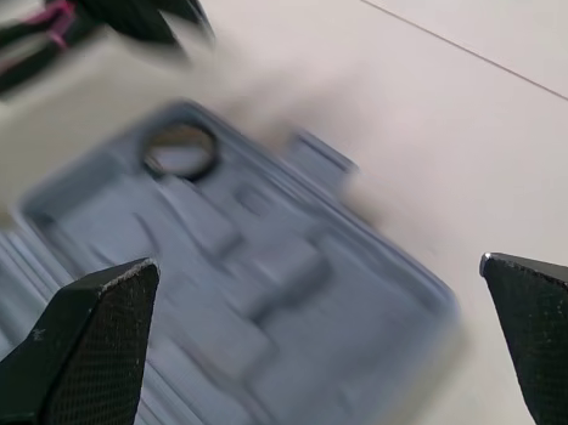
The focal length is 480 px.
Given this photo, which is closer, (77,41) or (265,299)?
(265,299)

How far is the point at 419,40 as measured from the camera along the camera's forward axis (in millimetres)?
356

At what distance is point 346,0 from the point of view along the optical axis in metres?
0.390

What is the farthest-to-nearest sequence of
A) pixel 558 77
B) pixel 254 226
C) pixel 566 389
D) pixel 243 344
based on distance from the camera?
pixel 558 77 → pixel 254 226 → pixel 243 344 → pixel 566 389

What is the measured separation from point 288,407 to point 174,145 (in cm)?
16.2

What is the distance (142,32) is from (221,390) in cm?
16.7

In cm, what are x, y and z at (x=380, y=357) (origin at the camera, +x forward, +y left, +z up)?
(20.1, -4.1, -6.2)

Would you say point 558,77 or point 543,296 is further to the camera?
point 558,77

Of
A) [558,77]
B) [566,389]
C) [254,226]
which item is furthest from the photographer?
[558,77]

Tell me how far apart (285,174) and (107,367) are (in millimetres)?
193

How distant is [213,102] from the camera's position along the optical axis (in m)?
0.314

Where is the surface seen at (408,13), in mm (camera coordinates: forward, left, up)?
(378, -97, 156)

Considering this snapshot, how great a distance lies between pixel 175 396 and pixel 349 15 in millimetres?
311

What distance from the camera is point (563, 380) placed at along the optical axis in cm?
7.3

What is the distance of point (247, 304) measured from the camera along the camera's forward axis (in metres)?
0.218

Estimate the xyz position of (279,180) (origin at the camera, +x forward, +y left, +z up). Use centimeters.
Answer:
(25.9, 0.3, 1.7)

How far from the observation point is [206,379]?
0.194 m

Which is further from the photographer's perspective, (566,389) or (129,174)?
(129,174)

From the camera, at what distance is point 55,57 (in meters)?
0.342

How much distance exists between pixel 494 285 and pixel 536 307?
1.6 cm

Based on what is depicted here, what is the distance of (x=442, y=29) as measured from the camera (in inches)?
14.34

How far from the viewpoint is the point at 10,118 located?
309mm

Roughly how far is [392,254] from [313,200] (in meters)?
0.050
